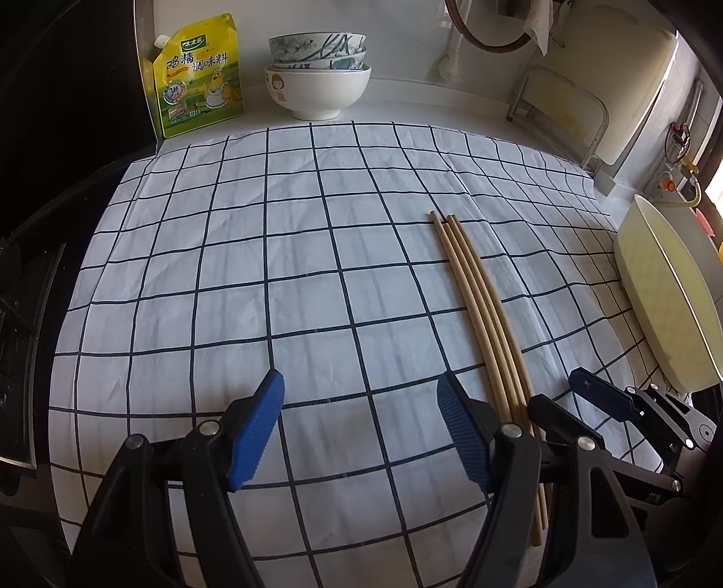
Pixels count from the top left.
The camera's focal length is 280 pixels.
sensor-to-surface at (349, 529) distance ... 9.9cm
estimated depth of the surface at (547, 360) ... 15.5cm
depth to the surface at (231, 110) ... 28.9cm
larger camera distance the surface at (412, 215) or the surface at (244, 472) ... the surface at (412, 215)
